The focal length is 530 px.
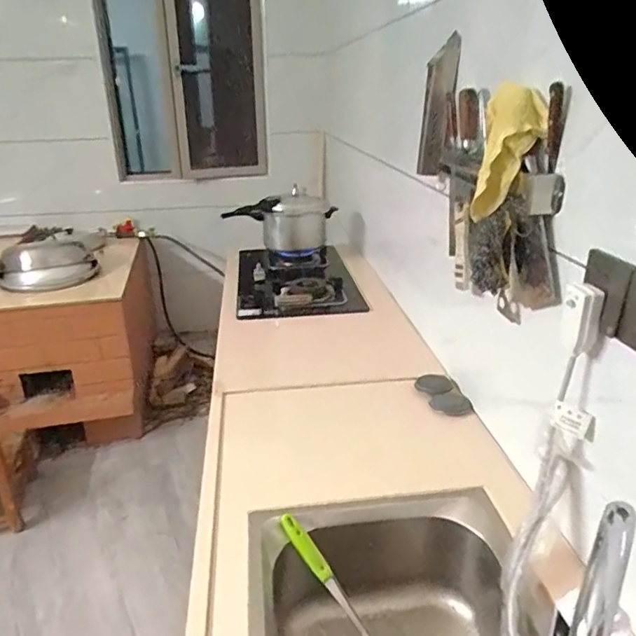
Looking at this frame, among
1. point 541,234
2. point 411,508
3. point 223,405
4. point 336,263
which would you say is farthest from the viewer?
point 336,263

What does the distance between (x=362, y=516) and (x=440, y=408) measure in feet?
1.090

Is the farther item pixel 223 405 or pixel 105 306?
pixel 105 306

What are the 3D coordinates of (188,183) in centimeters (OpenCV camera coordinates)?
(-65.4, -67.9, 269.5)

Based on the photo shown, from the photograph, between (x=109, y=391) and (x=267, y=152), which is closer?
(x=109, y=391)

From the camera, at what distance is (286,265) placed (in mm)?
2000

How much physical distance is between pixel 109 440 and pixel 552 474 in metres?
2.002

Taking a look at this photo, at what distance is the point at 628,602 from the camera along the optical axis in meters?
0.623

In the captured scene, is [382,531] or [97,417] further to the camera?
[97,417]

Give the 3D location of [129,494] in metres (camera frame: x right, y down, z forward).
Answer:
(-0.681, 0.640, 1.928)

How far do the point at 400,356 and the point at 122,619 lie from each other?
3.964 ft

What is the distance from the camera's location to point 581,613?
33.7 cm

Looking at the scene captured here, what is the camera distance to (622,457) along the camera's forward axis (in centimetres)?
66.1

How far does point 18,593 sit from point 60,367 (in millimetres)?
851

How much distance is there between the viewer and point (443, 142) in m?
1.097

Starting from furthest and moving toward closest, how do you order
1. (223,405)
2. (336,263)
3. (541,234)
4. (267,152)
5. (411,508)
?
(267,152)
(336,263)
(223,405)
(411,508)
(541,234)

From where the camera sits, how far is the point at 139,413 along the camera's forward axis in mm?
2340

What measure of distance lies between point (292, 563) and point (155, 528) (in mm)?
1168

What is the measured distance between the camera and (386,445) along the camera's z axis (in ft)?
3.693

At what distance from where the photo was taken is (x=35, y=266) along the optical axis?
2.213m

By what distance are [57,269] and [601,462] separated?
7.189 feet

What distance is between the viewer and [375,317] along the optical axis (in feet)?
5.079

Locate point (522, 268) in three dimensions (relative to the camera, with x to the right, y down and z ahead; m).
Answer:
(0.317, -0.076, 0.824)
